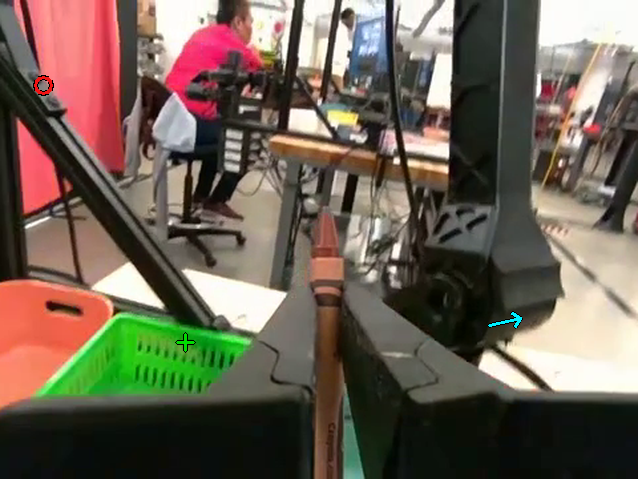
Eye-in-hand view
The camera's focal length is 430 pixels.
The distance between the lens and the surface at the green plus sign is 0.3 m.
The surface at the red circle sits 0.3 m from the camera.
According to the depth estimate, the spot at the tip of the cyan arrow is 0.3 m from the camera.
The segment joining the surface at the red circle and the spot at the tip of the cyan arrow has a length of 0.3 m.
